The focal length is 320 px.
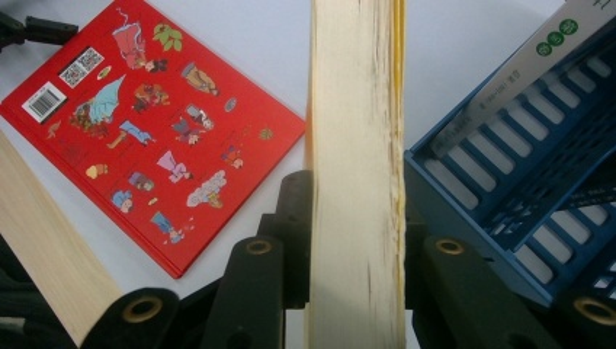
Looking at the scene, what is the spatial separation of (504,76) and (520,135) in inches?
5.74

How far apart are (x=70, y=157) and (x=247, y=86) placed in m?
0.173

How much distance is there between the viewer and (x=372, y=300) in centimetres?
6.6

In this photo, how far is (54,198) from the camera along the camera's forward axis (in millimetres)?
288

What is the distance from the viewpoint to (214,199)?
272 millimetres

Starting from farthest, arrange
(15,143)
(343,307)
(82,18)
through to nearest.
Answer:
(82,18)
(15,143)
(343,307)

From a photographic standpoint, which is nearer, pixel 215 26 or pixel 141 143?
pixel 141 143

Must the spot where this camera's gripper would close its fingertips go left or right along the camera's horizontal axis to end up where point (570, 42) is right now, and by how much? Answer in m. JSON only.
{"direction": "right", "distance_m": 0.104}

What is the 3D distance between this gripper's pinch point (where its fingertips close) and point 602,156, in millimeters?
193

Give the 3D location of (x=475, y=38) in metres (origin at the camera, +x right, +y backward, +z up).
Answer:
(0.169, -0.313, 0.137)

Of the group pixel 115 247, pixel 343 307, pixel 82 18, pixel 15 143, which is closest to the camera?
pixel 343 307

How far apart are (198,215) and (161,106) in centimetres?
10.9

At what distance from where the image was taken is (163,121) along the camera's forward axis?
0.289 meters

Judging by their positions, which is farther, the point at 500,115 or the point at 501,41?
the point at 501,41

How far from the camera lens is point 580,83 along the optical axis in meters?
0.296

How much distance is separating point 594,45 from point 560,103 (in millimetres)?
111

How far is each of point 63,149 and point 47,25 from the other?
4.65 inches

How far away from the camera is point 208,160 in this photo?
28.0cm

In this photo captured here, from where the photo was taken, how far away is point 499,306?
5.3 centimetres

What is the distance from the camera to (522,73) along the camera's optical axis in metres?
0.161

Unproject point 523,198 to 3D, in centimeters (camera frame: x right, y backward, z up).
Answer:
(16.4, -23.7, -1.7)

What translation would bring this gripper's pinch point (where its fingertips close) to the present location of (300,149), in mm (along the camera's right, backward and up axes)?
(-15, -179, 33)

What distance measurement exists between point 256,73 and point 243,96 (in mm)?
34

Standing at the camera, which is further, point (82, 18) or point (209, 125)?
point (82, 18)

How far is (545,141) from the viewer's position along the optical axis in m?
0.284

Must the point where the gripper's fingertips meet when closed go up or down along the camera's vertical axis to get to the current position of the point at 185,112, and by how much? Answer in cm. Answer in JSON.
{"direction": "up", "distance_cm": 6.6}

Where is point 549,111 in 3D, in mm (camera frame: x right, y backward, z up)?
(226, -291, 60)
